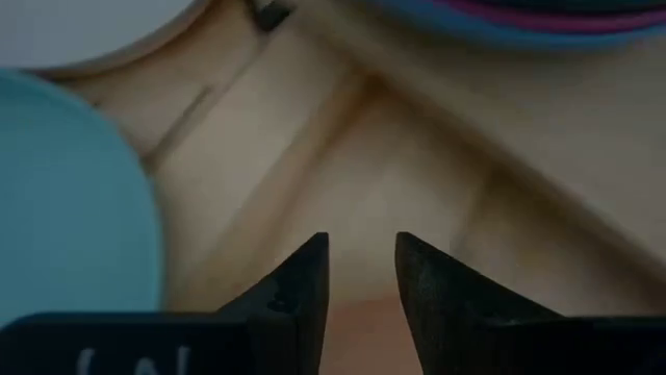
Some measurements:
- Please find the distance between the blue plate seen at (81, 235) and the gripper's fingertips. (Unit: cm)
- Something like 13.1 cm.
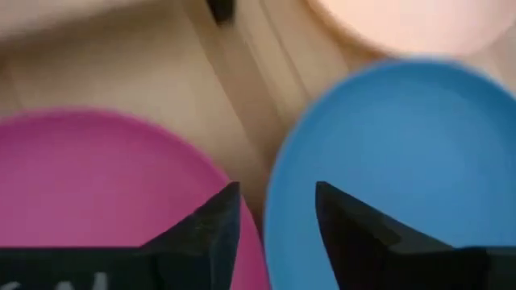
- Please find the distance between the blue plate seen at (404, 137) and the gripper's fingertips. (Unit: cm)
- Something like 12.6 cm.
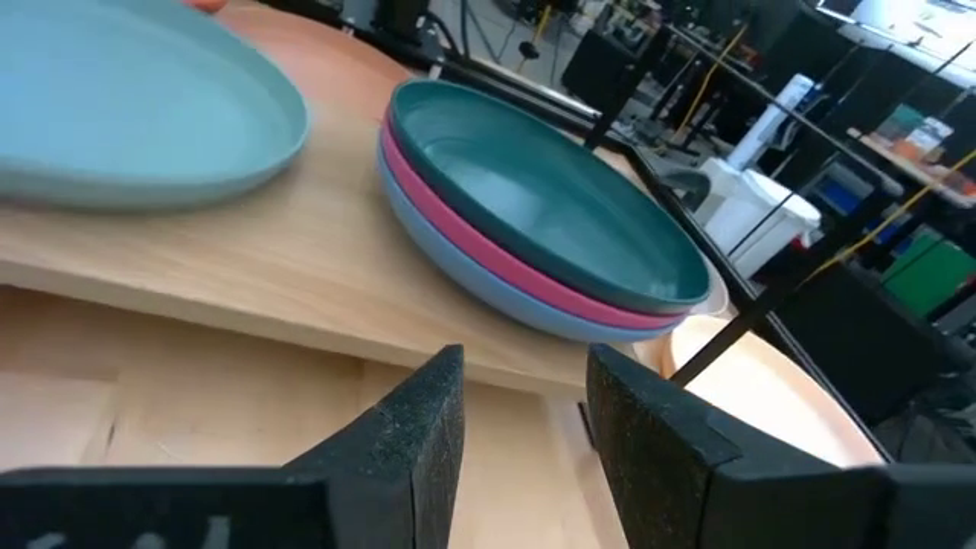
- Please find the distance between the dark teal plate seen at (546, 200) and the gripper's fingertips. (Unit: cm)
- Something like 22.8 cm.
